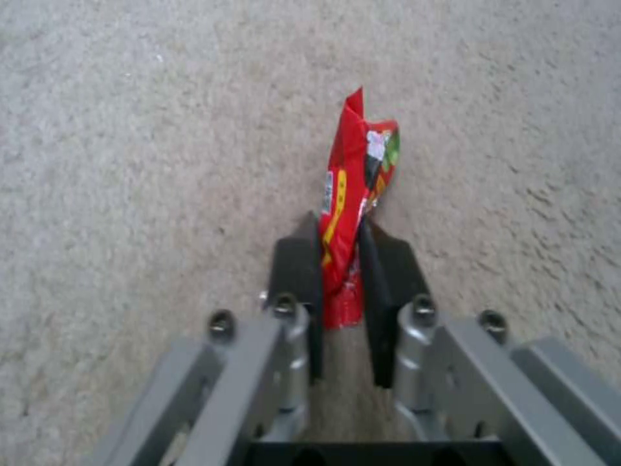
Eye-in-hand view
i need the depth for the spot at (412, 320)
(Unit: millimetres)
83 mm
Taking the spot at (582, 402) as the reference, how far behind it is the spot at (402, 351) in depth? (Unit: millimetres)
25 mm
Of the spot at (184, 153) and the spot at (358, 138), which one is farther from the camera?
the spot at (184, 153)
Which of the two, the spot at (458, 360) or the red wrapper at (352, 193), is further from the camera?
the red wrapper at (352, 193)
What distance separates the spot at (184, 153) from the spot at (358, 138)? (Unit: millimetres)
89 mm
